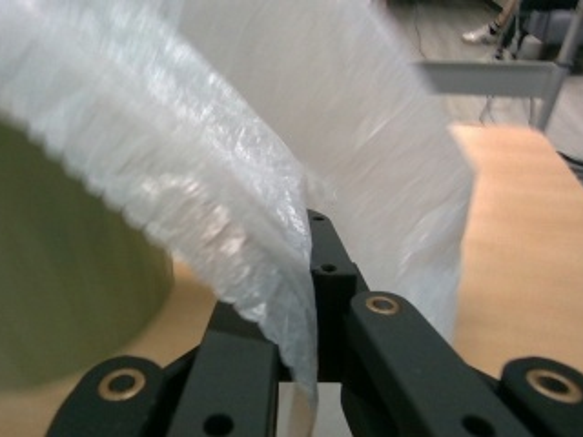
Compared with the spot at pixel <516, 50>, is the spot at pixel <558, 62> closer to the camera? yes
How much distance separates the camera from the spot at pixel <516, 226>? Answer in a sentence. The camera is separated from the spot at pixel <516, 226> by 332 millimetres.
Is the spot at pixel <155, 284> set back farther from the camera than the spot at pixel <184, 279>? no
What depth does the camera see the spot at pixel <11, 142> at? Answer in a sentence. From the lens, the spot at pixel <11, 142> is about 136 millimetres away.
distance camera the spot at pixel <159, 263>
Answer in a sentence. The distance between the lens and the spot at pixel <159, 263> is 243 millimetres.
